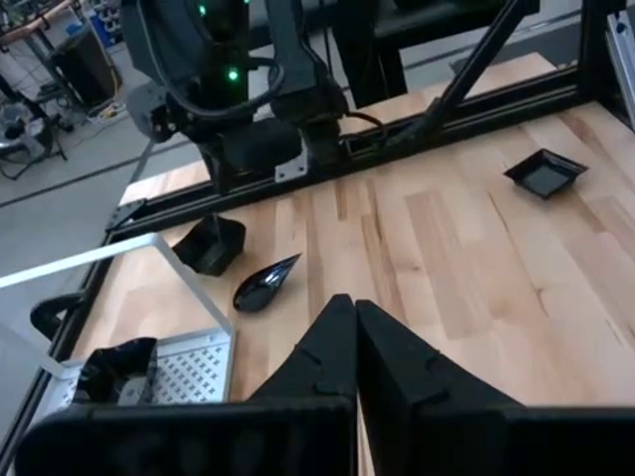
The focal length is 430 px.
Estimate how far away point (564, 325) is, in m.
0.358
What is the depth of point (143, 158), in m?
2.915
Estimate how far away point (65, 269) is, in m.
0.390
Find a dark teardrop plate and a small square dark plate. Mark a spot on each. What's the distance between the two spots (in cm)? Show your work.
Dark teardrop plate: pixel (255, 292), depth ~ 48.3 cm
Small square dark plate: pixel (547, 172), depth ~ 47.8 cm
Offset in the image plane ~ 35.4 cm
Depth offset = 48.3 - 47.8 = 0.5 cm
Straight-line distance = sqrt(offset in the image plane**2 + depth offset**2) = sqrt(35.4**2 + 0.5**2) = 35.4 cm
